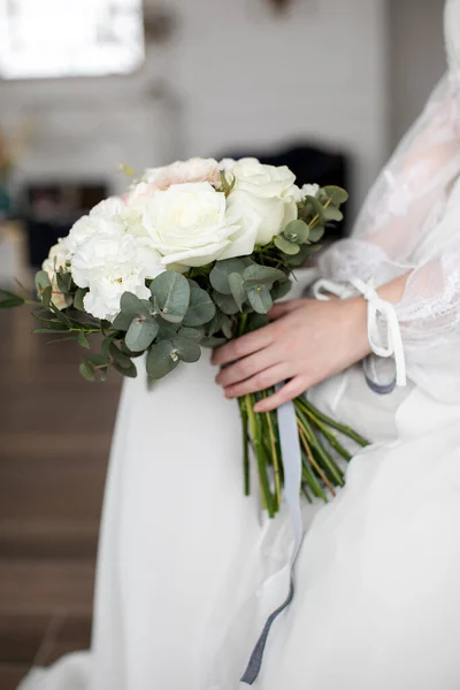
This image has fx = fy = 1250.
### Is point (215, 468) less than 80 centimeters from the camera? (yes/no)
No

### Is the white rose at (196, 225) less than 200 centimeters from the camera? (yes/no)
Yes

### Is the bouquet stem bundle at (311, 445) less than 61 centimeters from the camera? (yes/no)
No

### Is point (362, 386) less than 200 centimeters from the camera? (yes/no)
Yes

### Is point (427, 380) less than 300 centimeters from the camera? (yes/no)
Yes

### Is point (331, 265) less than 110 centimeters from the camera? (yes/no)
No

